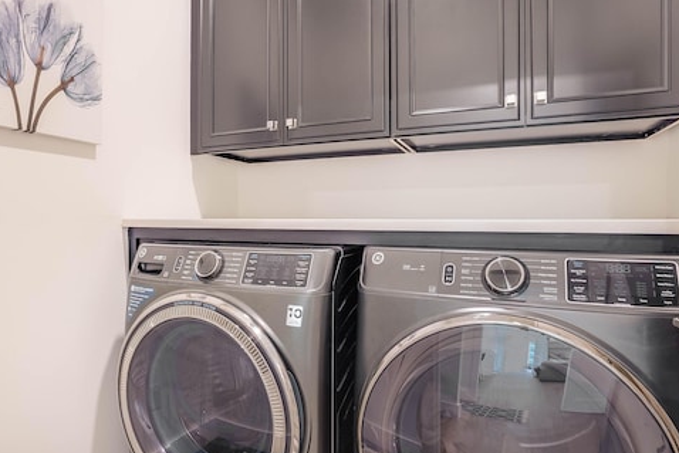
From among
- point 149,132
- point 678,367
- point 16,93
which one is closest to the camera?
point 678,367

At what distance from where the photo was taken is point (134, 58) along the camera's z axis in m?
1.49

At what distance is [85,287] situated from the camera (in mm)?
1327

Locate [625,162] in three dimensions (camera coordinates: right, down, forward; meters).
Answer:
(1.03, -0.23, 1.64)

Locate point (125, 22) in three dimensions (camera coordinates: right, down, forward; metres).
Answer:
(-0.78, -0.74, 1.45)

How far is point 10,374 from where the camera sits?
1.11 m

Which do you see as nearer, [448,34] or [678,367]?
[678,367]

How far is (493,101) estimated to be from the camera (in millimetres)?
1418

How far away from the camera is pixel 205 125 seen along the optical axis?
1.77 m

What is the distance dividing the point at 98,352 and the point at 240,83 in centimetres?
115

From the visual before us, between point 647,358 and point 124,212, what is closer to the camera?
point 647,358

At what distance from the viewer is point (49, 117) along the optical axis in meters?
1.17

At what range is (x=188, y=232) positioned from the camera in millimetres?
1330

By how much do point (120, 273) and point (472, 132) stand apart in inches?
52.2

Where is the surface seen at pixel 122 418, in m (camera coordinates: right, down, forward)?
(-0.66, 0.58, 1.24)

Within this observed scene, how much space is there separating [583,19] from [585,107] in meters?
0.26

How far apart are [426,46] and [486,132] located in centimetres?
36

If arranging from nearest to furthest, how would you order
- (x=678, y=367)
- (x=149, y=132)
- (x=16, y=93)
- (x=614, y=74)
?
(x=678, y=367)
(x=16, y=93)
(x=614, y=74)
(x=149, y=132)

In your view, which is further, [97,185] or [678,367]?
[97,185]

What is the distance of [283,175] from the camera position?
2.09 m

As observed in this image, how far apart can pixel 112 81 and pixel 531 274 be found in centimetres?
142

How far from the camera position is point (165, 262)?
1239 millimetres

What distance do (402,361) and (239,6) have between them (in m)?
1.51
